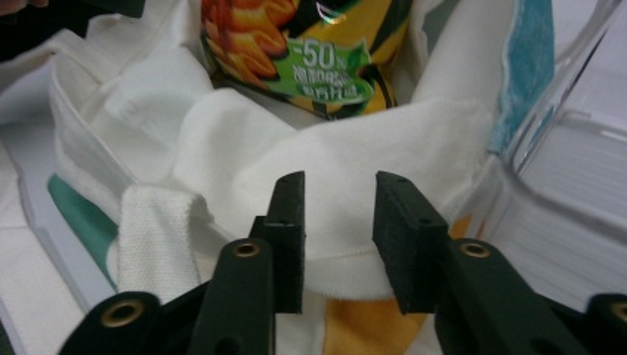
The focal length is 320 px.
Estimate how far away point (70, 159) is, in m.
0.172
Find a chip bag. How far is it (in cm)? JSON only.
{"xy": [305, 49], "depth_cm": 15.9}
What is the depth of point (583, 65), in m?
0.219
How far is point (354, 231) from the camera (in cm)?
12.4
